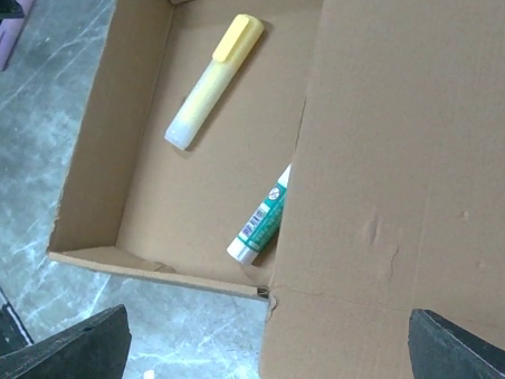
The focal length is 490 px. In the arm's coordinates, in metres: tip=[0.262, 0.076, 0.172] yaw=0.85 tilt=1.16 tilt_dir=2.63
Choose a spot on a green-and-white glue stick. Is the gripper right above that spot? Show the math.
Green-and-white glue stick: at (256, 234)
Where the gripper would land: (365, 344)
Error right in the image ≈ -0.086 m
Error up in the image ≈ 0.079 m
Image right, in the arm's axes = (cos(yaw), sin(yaw)) = (cos(0.85), sin(0.85)) = (0.660, 0.751)
Image up, in the arm's axes = (-sin(yaw), cos(yaw)) = (-0.751, 0.660)
Move = error right × image right + error up × image up = -0.086 × (0.660, 0.751) + 0.079 × (-0.751, 0.660) = (-0.116, -0.012) m
Goal = tip + move = (0.262, 0.076) + (-0.116, -0.012) = (0.146, 0.064) m
Distance to move = √((-0.116)² + (-0.012)²) = 0.117 m
Lined up (within 0.02 m)? 0.117 ≥ 0.02, so no
